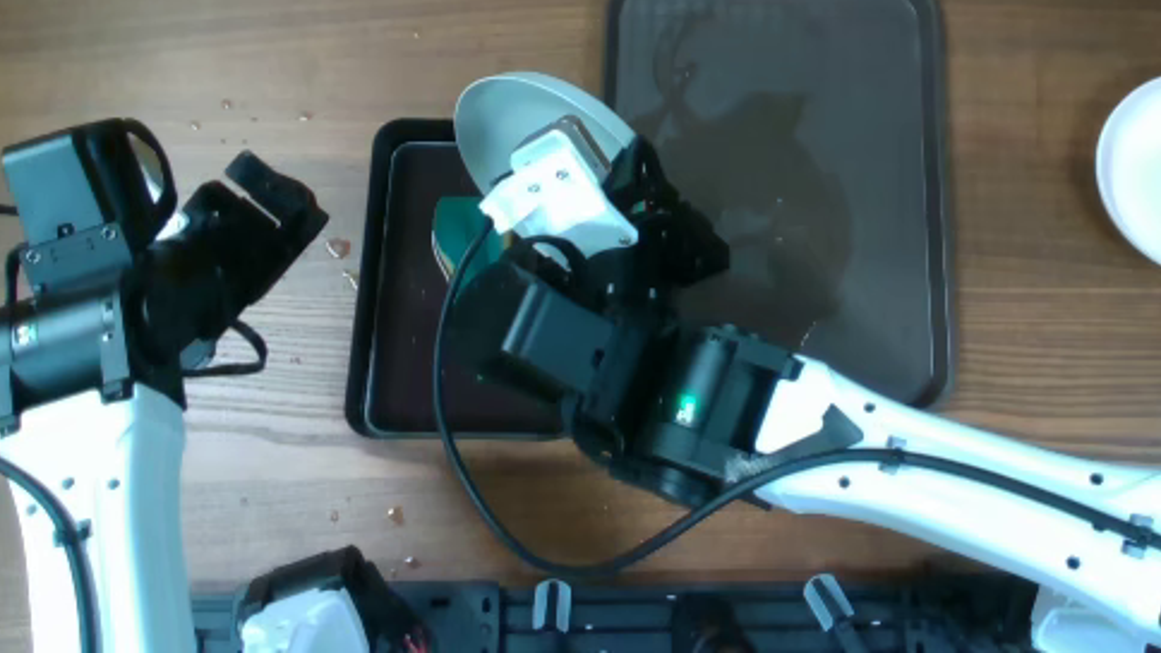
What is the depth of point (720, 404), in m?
0.496
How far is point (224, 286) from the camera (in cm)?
62.4
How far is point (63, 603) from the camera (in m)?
0.430
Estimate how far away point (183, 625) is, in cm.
45.7
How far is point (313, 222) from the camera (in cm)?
67.1
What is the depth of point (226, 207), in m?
0.650
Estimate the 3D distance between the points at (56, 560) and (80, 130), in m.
0.211
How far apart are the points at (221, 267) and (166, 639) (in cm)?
24.1
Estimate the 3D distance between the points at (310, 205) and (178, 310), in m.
0.154
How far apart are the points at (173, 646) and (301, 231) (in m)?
0.285
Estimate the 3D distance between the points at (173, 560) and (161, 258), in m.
0.181
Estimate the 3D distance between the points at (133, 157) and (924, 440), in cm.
41.8
